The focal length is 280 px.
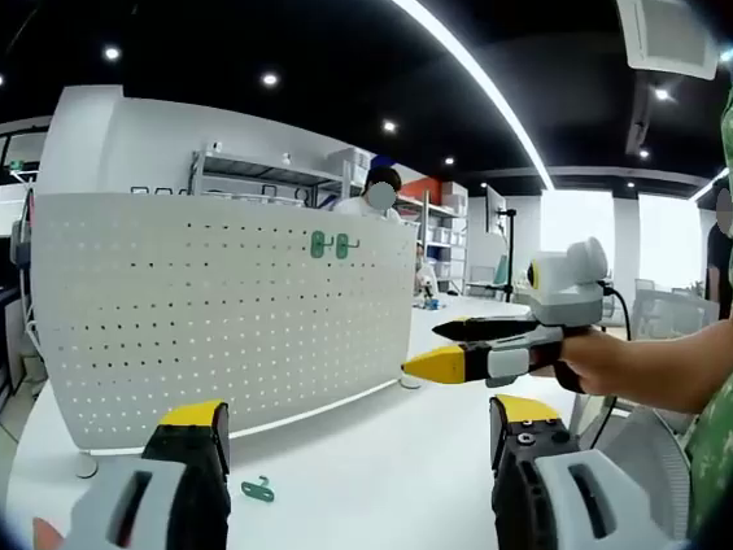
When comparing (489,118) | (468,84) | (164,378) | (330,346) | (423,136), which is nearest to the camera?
(164,378)

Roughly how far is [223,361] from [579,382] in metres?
0.44

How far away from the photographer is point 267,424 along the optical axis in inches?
15.67

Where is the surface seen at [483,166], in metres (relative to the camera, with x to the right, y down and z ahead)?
(2.285, -2.095, 4.703)

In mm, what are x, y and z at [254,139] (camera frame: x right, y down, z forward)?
(-1233, -1520, 2617)

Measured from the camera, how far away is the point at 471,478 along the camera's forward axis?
29.5cm

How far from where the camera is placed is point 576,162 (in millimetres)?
3457

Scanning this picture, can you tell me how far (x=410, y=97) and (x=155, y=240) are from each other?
3.34 m

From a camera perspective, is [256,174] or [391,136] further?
[391,136]

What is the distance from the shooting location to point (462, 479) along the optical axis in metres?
0.29

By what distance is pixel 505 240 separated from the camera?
225.2cm

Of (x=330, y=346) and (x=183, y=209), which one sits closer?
(x=183, y=209)

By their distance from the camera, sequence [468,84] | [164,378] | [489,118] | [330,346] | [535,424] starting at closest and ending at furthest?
[535,424], [164,378], [330,346], [468,84], [489,118]

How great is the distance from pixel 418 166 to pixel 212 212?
4.85 metres

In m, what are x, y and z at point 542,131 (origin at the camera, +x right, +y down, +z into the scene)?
(2.518, -2.014, 2.897)

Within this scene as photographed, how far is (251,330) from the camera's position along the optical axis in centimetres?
37.1

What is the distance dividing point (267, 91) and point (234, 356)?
3.17m

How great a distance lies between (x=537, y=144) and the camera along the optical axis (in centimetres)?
329.6

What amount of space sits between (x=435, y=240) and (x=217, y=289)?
158.69 inches

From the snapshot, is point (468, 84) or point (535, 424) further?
point (468, 84)

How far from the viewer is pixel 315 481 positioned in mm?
289

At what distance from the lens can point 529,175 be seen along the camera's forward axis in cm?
450.3

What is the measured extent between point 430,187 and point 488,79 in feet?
10.80
